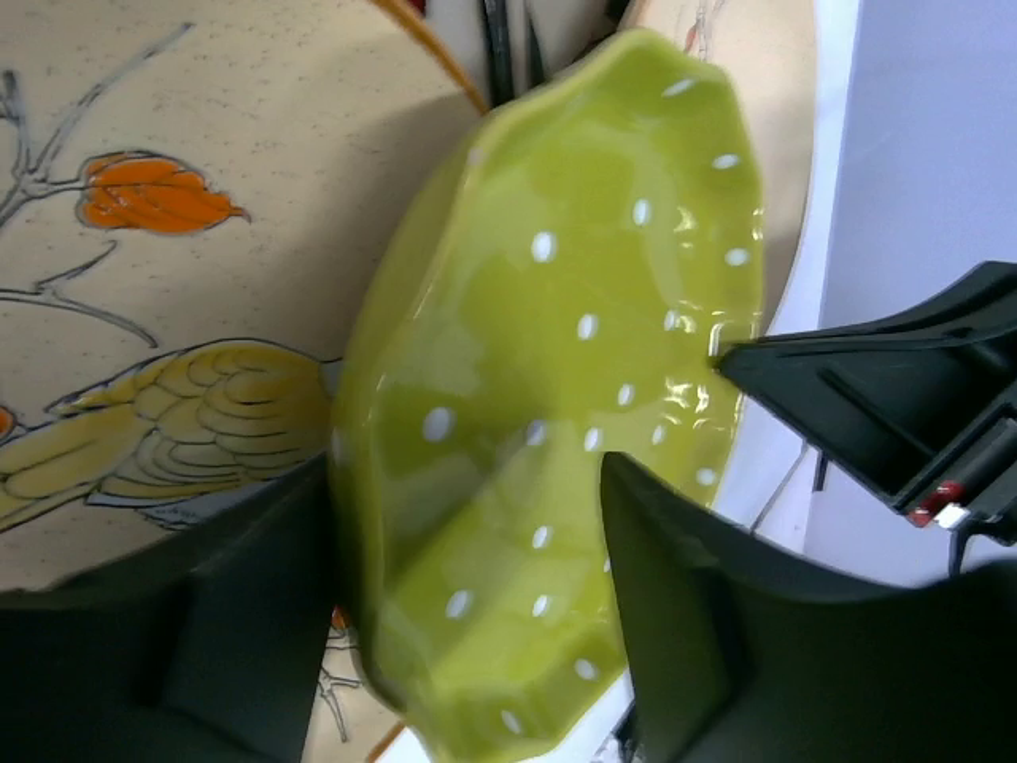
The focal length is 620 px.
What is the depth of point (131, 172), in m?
0.100
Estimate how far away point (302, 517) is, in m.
0.110
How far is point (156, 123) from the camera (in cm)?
10.0
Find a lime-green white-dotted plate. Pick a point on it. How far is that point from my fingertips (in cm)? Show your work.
Where the fingertips would meet: at (479, 462), depth ≈ 14.9 cm
Lime-green white-dotted plate: at (566, 274), depth ≈ 16.4 cm
Ahead = object depth - fingertip depth = 16.4 - 14.9 = 1.5 cm
Right of the fingertips ≈ 2.2 cm
Down from the fingertips ≈ -4.8 cm
Straight-line distance = √(ahead² + right² + down²) = √(1.5² + 2.2² + (-4.8)²) = 5.5 cm
